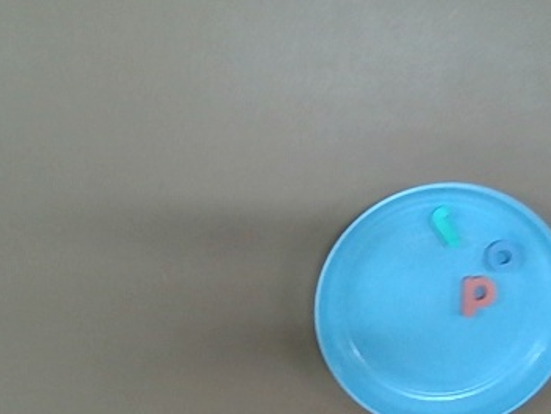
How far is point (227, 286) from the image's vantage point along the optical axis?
19.37 inches

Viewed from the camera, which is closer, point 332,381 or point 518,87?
point 518,87

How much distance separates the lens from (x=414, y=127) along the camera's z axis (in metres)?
0.460

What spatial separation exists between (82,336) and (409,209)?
288 millimetres

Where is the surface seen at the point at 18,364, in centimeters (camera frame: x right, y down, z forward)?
(-21.6, 13.4, 52.3)

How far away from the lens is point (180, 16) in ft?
1.546

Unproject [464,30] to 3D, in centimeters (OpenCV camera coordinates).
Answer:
(13.9, -12.9, 44.7)

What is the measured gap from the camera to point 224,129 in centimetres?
47.7

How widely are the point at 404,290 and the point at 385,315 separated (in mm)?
25

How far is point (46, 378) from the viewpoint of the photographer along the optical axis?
0.521m

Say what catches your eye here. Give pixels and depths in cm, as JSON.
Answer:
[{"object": "blue plate", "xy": [373, 359], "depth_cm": 47.6}]

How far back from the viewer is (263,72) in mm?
469

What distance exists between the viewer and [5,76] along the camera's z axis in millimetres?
493

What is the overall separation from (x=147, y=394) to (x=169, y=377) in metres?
0.025

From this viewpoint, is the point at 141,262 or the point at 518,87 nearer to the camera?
the point at 518,87

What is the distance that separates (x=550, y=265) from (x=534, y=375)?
0.290 feet

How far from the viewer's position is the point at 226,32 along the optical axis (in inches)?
18.44

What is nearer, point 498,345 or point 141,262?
point 498,345
